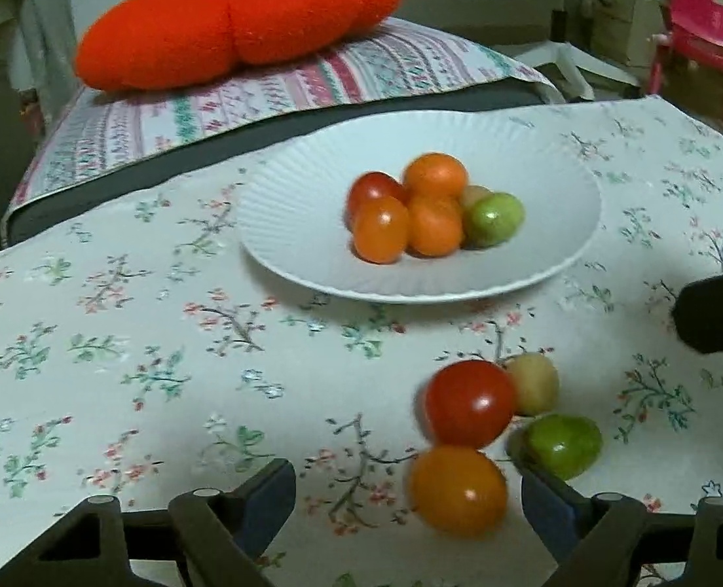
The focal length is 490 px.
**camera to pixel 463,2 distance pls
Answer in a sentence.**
The range from the camera to pixel 463,2 is 1760 mm.

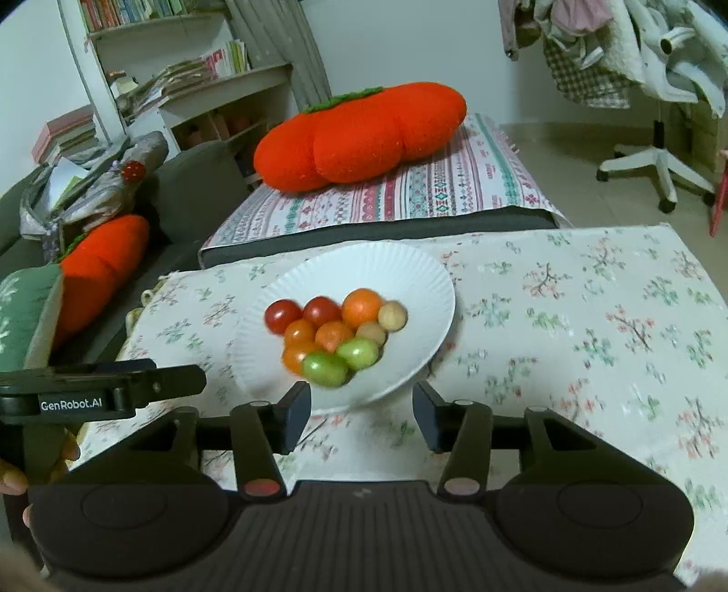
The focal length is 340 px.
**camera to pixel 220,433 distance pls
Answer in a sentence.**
The range from the camera to pixel 220,433 is 82 mm.

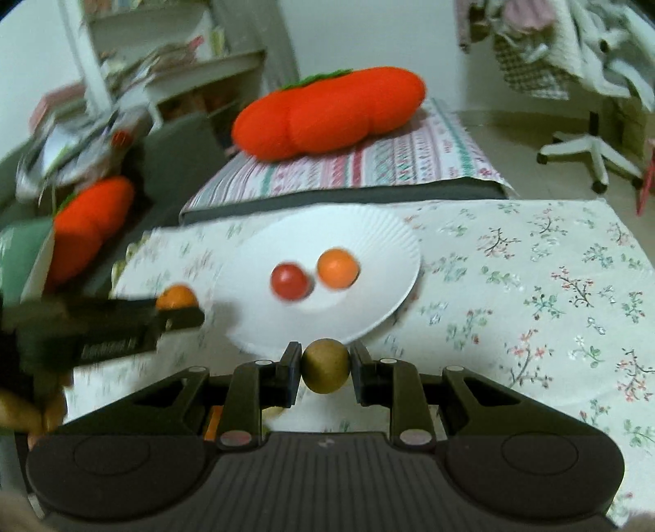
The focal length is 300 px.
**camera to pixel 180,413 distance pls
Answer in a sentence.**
The range from the camera to pixel 180,413 is 61 mm.

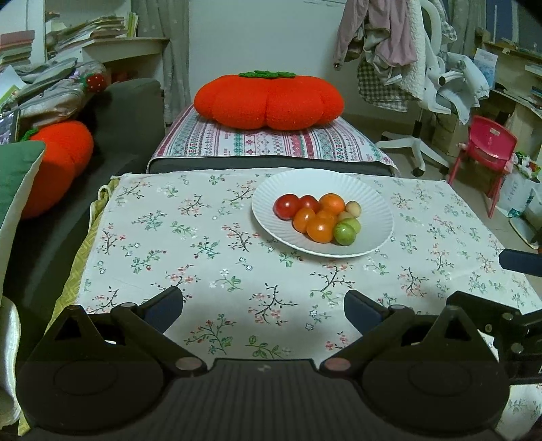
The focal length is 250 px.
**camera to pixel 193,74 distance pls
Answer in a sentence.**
The range from the camera to pixel 193,74 is 1661 mm.

